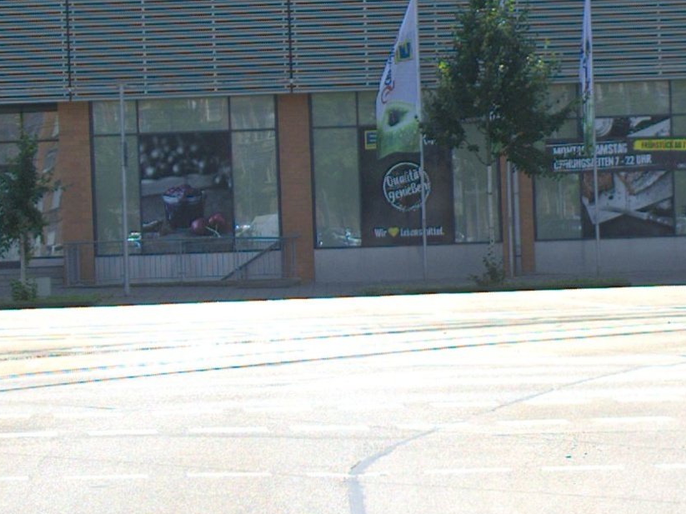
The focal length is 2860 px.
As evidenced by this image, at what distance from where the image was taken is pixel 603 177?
6953cm

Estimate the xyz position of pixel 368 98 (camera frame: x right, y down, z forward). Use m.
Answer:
(0.64, -3.84, 69.63)

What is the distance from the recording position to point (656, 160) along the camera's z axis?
69.5 metres

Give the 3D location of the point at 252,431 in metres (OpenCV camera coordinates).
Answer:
(-0.62, 1.18, 19.34)

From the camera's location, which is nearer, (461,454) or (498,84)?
(461,454)

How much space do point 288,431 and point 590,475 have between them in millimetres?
3476

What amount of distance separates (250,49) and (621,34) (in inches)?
352

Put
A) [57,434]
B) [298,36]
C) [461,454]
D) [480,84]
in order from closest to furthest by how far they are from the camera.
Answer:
[461,454], [57,434], [480,84], [298,36]

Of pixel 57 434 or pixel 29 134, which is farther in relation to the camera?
pixel 29 134

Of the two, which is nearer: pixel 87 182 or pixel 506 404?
pixel 506 404

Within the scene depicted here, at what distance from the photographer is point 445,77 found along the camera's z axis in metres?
68.9

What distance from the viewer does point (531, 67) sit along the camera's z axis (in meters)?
60.8

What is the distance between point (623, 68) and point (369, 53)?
613 centimetres

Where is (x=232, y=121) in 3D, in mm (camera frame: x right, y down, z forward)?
(-2697, -3296, 69708)

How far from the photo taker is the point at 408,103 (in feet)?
221

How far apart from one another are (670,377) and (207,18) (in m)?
46.2

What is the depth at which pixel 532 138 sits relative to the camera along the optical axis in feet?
201

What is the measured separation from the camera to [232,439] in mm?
18704

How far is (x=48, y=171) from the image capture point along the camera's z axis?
60246 mm

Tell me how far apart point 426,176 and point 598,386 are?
4675 cm

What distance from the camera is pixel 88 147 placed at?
229 ft

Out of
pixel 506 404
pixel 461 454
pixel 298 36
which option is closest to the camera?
pixel 461 454

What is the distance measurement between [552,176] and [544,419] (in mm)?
49720
